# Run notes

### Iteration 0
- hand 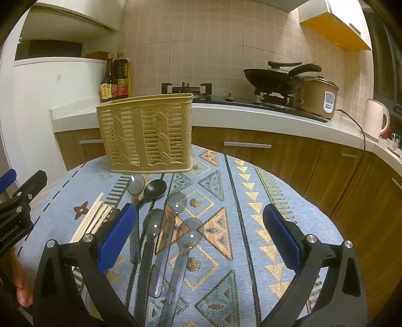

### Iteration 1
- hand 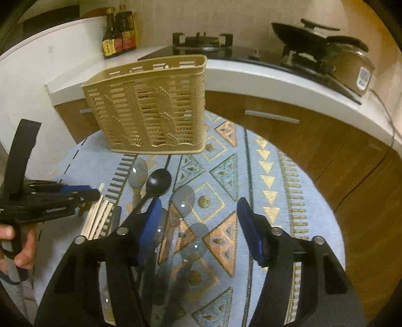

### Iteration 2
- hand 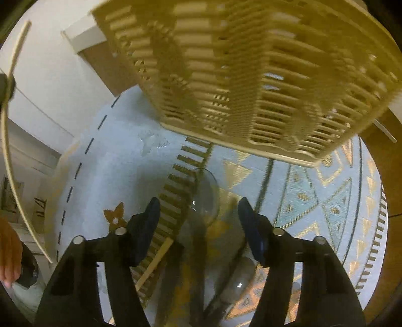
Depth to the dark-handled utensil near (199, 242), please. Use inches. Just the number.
4.9
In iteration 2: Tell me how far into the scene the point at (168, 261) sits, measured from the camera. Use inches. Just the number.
4.8
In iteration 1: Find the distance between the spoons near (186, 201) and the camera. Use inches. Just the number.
8.0
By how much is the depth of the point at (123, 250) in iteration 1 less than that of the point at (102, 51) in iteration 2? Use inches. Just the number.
6.8
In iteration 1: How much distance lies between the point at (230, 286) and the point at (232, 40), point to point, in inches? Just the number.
25.9
